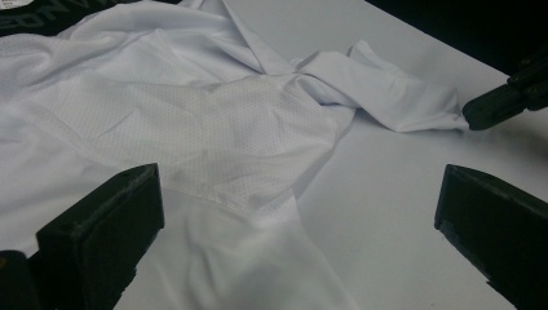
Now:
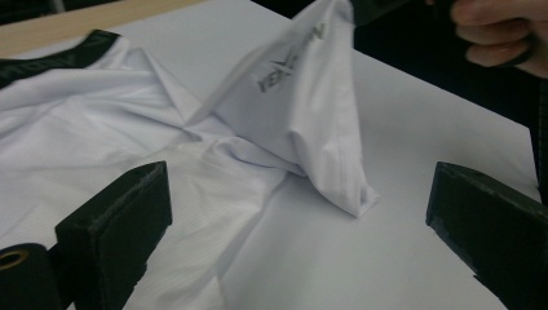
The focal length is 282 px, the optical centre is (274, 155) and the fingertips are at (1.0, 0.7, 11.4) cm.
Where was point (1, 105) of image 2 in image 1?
[104, 24]
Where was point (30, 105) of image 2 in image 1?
[123, 30]
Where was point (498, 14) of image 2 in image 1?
out of view
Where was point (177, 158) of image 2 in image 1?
[260, 86]
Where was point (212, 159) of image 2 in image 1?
[293, 92]
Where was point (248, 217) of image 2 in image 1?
[323, 150]
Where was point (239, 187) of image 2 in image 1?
[315, 123]
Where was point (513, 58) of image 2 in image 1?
out of view
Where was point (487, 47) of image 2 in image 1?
out of view
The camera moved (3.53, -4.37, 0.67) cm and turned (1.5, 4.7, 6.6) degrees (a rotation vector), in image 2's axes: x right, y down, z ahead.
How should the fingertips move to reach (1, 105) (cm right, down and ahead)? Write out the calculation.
Match in image 1: (104, 24)
Lens distortion: small
With the camera's turn undone = (104, 24) rotated by (-1.5, -4.7, -6.6) degrees = (58, 48)
Disparity in x = 58 - 1 = 57 px
Pixels from centre = 58 - 274 = -216 px
Depth = (focal length * move right - pixels from centre * move ahead) / disparity = (282 * 3.53 - (-216) * 0.67) / 57 = (995.46 - (-144.72)) / 57 = 1140.18 / 57 = 20.0 cm
Right of the camera = (x - centre x) * depth / focal length = (1 - 274) * 20.0 / 282 = -19.4 cm
Down from the camera = (y - centre y) * depth / focal length = (105 - 155) * 20.0 / 282 = -3.5 cm
From the fingertips = (right, down, depth) - fingertips = (-19.4, -3.5, 20.0) - (1.0, 0.7, 11.4) = (-20.4, -4.2, 8.6) cm
Between the fingers? no
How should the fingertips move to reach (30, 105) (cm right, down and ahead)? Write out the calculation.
Match in image 1: (123, 30)
Lens distortion: small
With the camera's turn undone = (123, 30) rotated by (-1.5, -4.7, -6.6) degrees = (80, 53)
Disparity in y = 53 - 105 = -52 px
Pixels from centre = 53 - 155 = -102 px
Depth = (focal length * move down - pixels from centre * move ahead) / disparity = (282 * (-4.37) - (-102) * 0.67) / (-52) = (-1232.34 - (-68.34)) / (-52) = -1164 / (-52) = 22.4 cm
Right of the camera ~ -19.6 cm
Down from the camera ~ -4.0 cm
From the fingertips = (right, down, depth) - fingertips = (-19.6, -4.0, 22.4) - (1.0, 0.7, 11.4) = (-20.6, -4.7, 11.0) cm
Between the fingers? no
